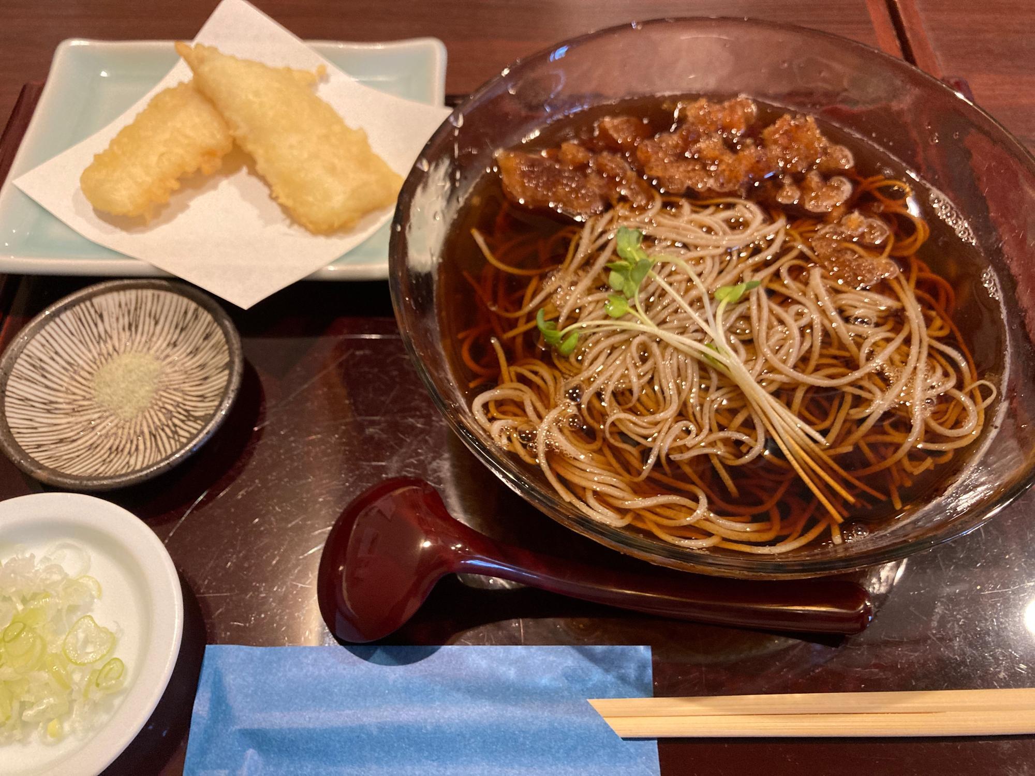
camera to the tempura piece seen at x=294, y=139 distance pls
a. 55 cm
b. 35 cm
c. 22 cm
b. 35 cm
is the spoon handle seen at x=665, y=587 closer than 20 cm to the camera
a. Yes
b. No
b. No
Checking: how far is the red lacquer spoon seen at x=442, y=545 from the green sprout leaf seen at x=630, y=263?
a. 11 cm
b. 8 cm
a. 11 cm
